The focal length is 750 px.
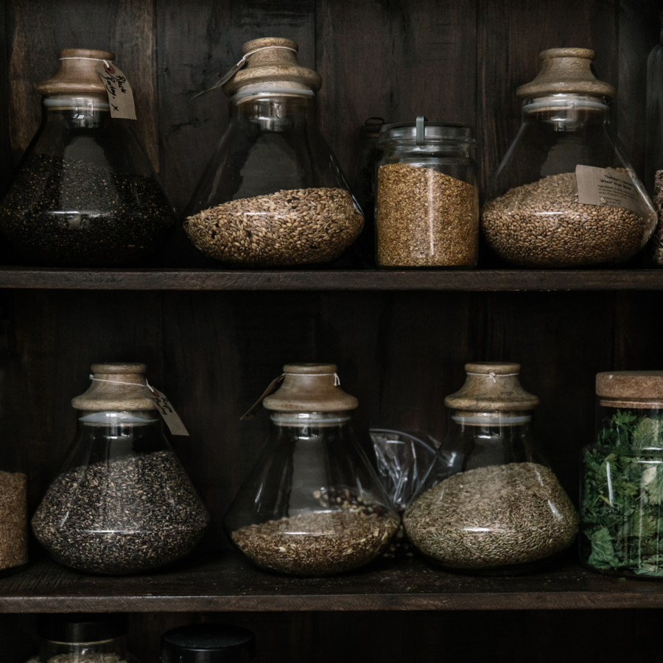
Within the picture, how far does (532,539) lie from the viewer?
0.94 meters

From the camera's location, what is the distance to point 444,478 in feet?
3.30

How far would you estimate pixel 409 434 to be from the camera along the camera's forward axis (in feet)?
3.90

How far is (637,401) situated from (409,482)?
0.36m

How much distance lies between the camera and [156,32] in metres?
1.14

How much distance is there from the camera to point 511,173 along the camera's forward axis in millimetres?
1021

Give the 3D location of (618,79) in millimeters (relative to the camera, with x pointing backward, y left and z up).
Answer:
(-1166, -446, 391)

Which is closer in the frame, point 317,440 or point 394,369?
point 317,440

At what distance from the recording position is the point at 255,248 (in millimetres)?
935

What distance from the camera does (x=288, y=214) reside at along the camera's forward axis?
92 centimetres

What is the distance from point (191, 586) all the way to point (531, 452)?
0.48 m

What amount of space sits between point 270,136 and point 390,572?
603 mm

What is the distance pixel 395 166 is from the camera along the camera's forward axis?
0.98 meters

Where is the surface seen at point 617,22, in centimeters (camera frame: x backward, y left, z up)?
(-117, -44, 48)

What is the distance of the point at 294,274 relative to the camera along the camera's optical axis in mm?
925

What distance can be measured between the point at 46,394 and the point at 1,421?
15 cm

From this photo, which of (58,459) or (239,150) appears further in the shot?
(58,459)

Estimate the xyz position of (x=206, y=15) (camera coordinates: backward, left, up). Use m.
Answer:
(-1.14, 0.19, 0.48)

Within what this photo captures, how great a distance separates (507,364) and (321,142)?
1.30 feet

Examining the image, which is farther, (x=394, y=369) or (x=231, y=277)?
(x=394, y=369)

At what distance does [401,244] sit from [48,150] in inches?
19.0
